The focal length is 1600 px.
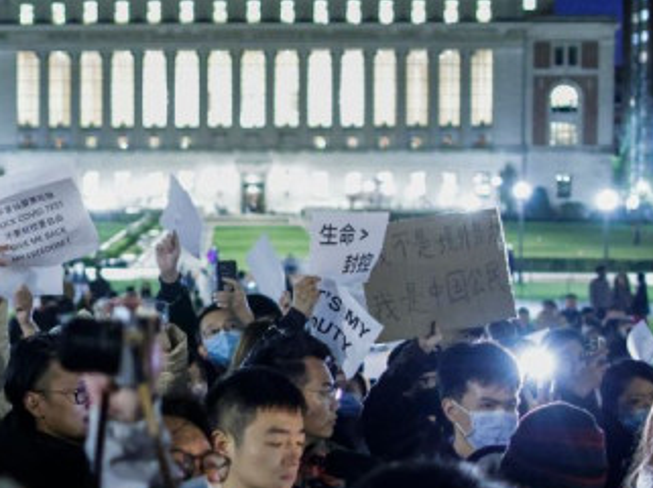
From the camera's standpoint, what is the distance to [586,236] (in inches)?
2253

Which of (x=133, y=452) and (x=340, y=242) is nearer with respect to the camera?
(x=133, y=452)

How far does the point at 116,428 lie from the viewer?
2288mm

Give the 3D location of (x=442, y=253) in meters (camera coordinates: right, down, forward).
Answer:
(0.72, 0.06, 10.27)

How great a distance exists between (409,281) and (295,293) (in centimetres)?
192

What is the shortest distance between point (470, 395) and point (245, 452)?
215 cm

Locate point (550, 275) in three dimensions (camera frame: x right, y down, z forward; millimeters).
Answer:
(5373, 778, 39659)

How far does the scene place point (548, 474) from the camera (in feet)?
14.3

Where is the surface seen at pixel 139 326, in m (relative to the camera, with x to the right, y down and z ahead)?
(-0.25, 0.11, 2.16)

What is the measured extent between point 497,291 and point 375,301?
821 mm

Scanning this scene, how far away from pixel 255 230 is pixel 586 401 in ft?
163

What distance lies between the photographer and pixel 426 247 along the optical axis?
10.3 m

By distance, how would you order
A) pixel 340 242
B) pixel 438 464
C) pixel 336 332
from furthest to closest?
pixel 340 242 > pixel 336 332 > pixel 438 464

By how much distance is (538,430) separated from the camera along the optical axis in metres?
4.44

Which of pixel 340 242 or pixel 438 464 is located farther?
pixel 340 242

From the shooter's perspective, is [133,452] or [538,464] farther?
[538,464]

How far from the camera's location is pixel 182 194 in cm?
1281

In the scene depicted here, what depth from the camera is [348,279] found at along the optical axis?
10.4 metres

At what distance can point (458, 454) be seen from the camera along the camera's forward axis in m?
6.28

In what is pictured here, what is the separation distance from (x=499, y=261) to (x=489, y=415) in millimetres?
3961

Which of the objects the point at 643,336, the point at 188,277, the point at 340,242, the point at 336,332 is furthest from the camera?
the point at 188,277

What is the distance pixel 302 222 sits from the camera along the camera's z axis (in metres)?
69.7

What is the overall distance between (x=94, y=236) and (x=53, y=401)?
373cm
